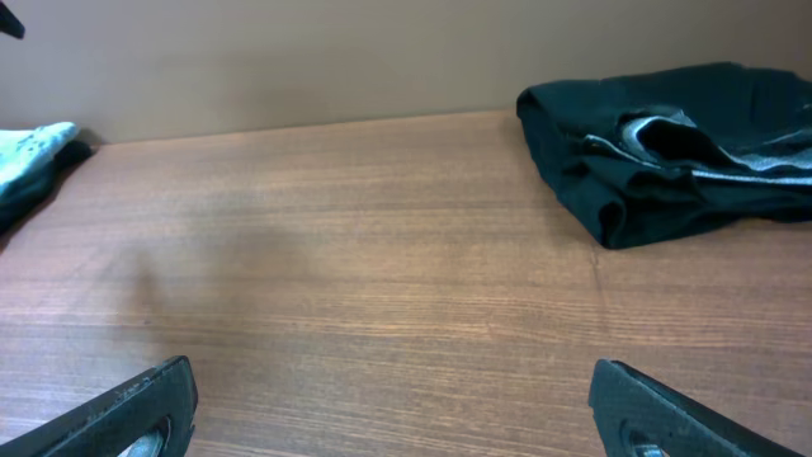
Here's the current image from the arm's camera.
> Quick one: depth of the black cloth located at (673, 150)? (Unit: millimetres)
320 mm.
> If you want to line up with the black cloth located at (673, 150), is it a left or a right move?
Right.
